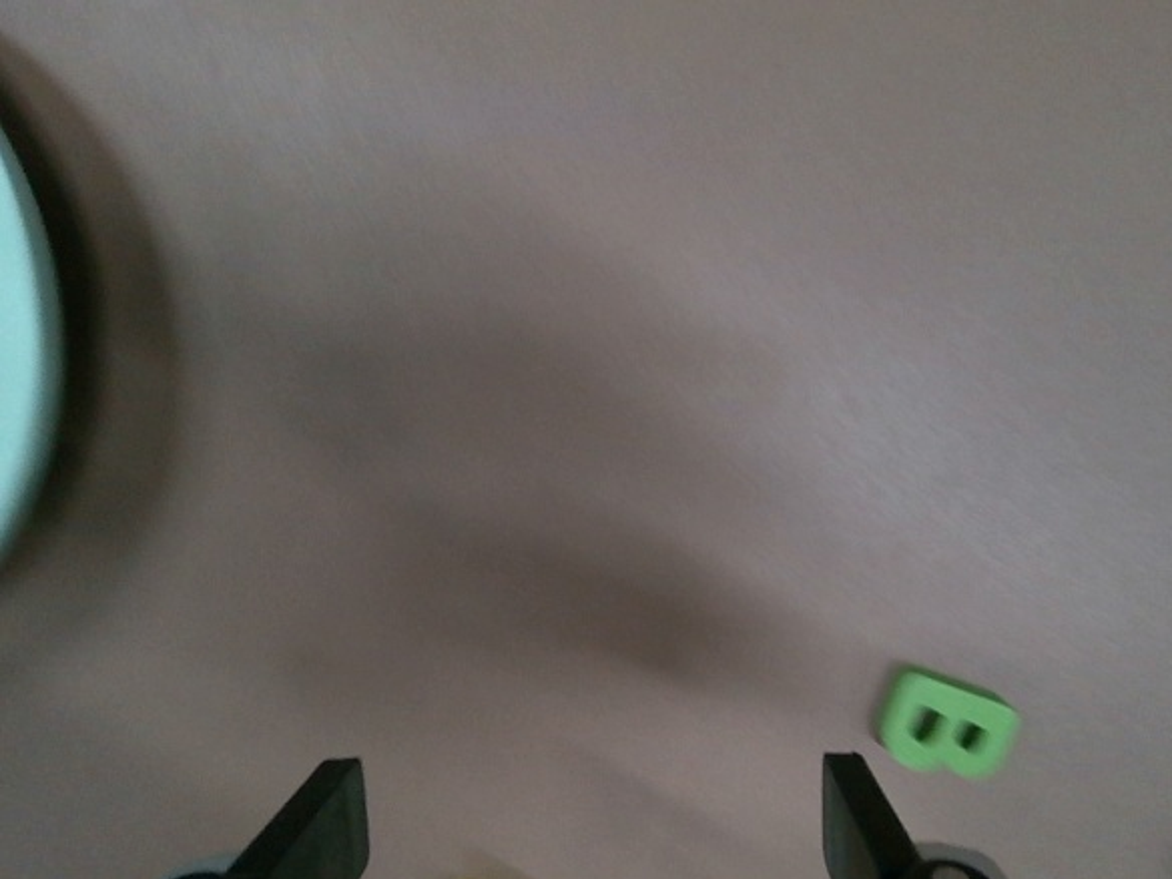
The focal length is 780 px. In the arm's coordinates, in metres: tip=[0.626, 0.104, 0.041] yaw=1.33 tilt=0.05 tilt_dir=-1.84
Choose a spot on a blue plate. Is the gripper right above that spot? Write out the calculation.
Blue plate: at (25, 456)
Spot straight below the gripper: (613, 688)
Offset right in the image ≈ -0.148 m
Offset up in the image ≈ 0.065 m
Image right, in the arm's axes = (cos(yaw), sin(yaw)) = (cos(1.33), sin(1.33)) = (0.238, 0.971)
Image up, in the arm's axes = (-sin(yaw), cos(yaw)) = (-0.971, 0.238)
Move = offset right × image right + offset up × image up = -0.148 × (0.238, 0.971) + 0.065 × (-0.971, 0.238) = (-0.098, -0.128) m
Goal = tip + move = (0.626, 0.104) + (-0.098, -0.128) = (0.528, -0.024) m
Length of the move = √((-0.098)² + (-0.128)²) = 0.161 m
Lined up (within 0.02 m)? 0.161 ≥ 0.02, so no
